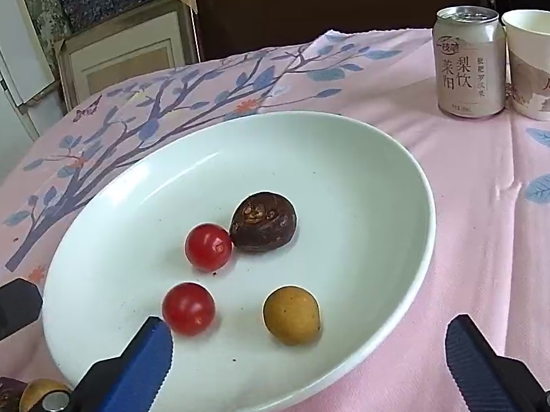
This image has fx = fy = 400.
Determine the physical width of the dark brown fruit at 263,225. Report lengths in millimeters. 40 mm
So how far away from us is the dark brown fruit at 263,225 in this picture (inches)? 9 in
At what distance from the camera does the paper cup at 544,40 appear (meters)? 0.24 m
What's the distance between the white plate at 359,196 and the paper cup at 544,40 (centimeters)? 19 cm
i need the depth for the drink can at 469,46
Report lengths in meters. 0.27 m
